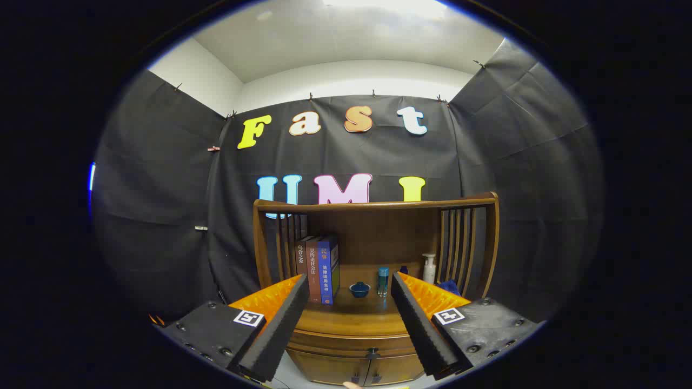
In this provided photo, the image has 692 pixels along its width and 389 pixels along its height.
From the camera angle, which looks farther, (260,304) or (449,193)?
(449,193)

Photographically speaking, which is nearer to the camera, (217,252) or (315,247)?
(315,247)

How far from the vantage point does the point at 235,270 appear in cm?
101.6

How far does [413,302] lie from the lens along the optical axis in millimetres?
87

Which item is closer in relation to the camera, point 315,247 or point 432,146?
point 315,247

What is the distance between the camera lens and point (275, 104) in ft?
4.199

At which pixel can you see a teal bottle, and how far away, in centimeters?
[383,281], 56.6 centimeters

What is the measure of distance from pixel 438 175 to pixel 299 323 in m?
1.113

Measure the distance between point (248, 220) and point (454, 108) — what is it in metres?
1.895

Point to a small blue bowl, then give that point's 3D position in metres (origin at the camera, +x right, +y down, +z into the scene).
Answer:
(359, 289), at (0.034, 0.358, 0.555)

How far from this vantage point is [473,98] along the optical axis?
0.843 meters

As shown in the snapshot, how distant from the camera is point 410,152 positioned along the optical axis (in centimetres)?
105.2

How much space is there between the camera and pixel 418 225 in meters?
0.668

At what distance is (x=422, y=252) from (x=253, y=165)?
1.209m

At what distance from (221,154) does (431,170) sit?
1.559 meters

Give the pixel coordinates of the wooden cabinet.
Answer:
[353, 337]

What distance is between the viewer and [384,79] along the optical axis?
1.270m

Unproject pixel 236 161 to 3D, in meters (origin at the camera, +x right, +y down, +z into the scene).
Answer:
(-0.870, -0.351, 1.126)

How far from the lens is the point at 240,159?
1124 millimetres

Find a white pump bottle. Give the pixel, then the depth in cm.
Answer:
[428,269], 56.1 cm

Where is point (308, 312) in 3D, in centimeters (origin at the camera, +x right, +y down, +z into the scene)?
(-13.2, 40.3, 44.5)
